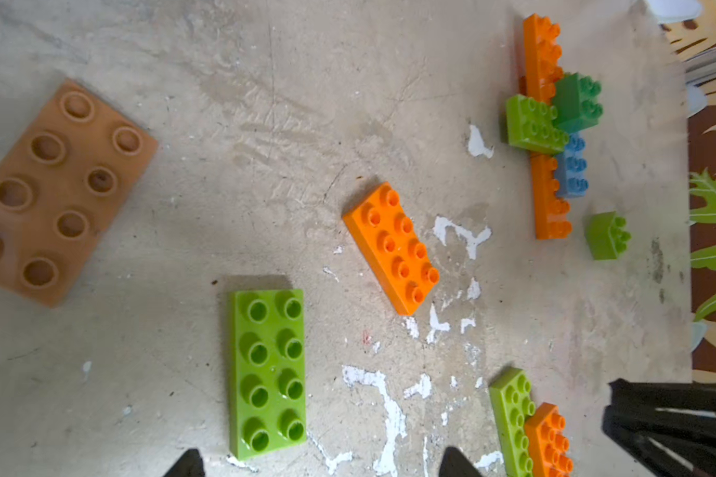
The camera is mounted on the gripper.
Suppose the spare orange brick at column 393, row 249 is dragged straight away from the brown brick at column 45, row 191. Which way does it move in the camera's view, left or right? Format: JSON
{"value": "right"}
If the image is read out row by row starting from the top, is the brown brick at column 45, row 191 reached before the loose lime brick at column 269, row 371? Format: JSON
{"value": "yes"}
Does the brown brick at column 45, row 191 fall short of being as far from the camera as the spare orange brick at column 393, row 249? Format: JSON
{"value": "yes"}
With pixel x growing to the right, is the x of the spare orange brick at column 393, row 249 minus the x of the loose lime brick at column 269, row 371 positive or negative? Format: JSON
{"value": "positive"}
If the photo were a map with north at the top, would the loose lime brick at column 269, row 371 be north of the brown brick at column 45, row 191? Format: JSON
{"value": "no"}
With focus locked on the brown brick at column 45, row 191, does the spare orange brick at column 393, row 249 sit behind the focus or in front of the focus? Format: JSON
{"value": "behind the focus"}
